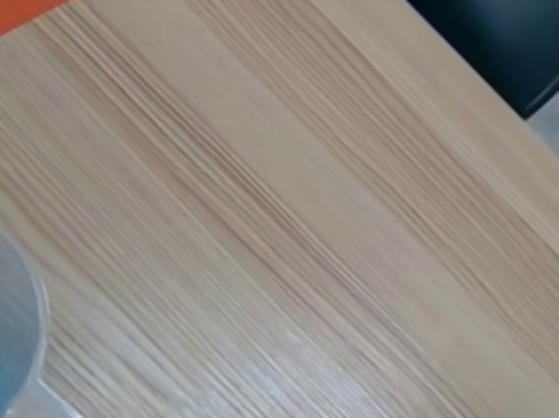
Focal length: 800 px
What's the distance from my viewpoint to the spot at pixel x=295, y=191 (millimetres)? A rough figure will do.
Maybe 452 mm.
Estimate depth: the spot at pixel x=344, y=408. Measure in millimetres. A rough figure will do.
Somewhere near 415 mm.
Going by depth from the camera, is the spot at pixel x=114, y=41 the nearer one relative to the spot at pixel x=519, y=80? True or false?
true
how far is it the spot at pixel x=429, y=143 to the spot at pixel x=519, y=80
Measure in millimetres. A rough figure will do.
I'd say 106 mm.
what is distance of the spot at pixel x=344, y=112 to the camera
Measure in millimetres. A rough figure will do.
Around 491 mm.
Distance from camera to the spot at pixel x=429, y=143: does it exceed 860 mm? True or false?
false
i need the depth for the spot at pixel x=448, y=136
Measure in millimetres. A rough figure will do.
523 mm from the camera.
